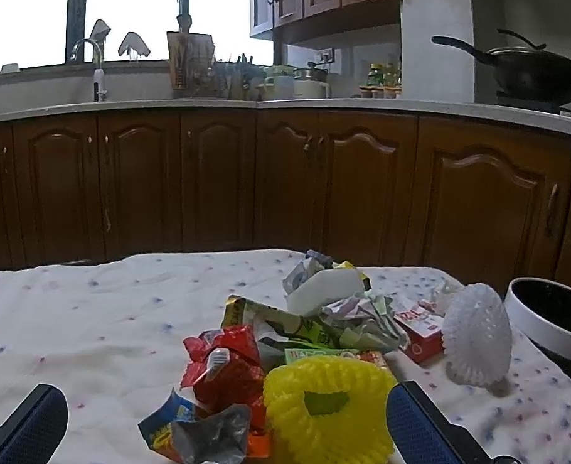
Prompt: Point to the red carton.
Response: (419, 336)

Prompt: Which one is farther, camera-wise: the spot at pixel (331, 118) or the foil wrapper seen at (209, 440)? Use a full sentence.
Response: In terms of distance to the camera, between the spot at pixel (331, 118) and the foil wrapper seen at (209, 440) the larger belongs to the spot at pixel (331, 118).

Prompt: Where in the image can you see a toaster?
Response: I can't spot any toaster.

